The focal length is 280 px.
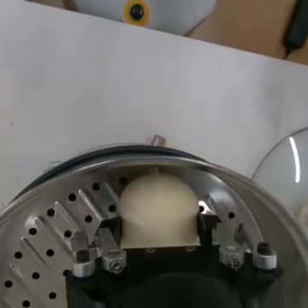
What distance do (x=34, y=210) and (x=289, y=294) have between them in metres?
0.248

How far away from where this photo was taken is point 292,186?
1.461ft

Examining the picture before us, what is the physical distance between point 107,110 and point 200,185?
19.3 cm

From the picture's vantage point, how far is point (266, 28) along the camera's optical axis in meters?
1.239

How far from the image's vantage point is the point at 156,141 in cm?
39.2

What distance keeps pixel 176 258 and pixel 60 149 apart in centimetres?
27.7

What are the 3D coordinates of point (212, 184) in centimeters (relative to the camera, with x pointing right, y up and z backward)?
(5.5, -2.9, -26.1)

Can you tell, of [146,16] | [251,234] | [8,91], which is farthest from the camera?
[146,16]

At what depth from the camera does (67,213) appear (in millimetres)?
243

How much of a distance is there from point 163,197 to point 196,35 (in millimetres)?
1113

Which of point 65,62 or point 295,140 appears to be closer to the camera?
point 65,62

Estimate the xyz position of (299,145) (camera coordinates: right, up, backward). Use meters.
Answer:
(0.231, 0.014, -0.446)

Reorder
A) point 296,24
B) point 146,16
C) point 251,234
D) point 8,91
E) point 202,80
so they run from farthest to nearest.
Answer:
1. point 296,24
2. point 146,16
3. point 202,80
4. point 8,91
5. point 251,234

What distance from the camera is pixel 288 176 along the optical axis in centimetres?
44.3

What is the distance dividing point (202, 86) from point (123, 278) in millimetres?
333

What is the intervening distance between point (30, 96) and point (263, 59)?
0.347 metres

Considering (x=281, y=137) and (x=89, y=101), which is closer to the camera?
(x=89, y=101)

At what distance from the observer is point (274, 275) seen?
5.62 inches

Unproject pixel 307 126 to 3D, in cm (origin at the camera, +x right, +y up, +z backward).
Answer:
(24.8, 4.5, -45.3)

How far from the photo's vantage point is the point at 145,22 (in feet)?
2.980

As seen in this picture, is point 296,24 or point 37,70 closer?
point 37,70

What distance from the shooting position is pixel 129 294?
0.412 ft

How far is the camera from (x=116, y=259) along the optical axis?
14.3 centimetres
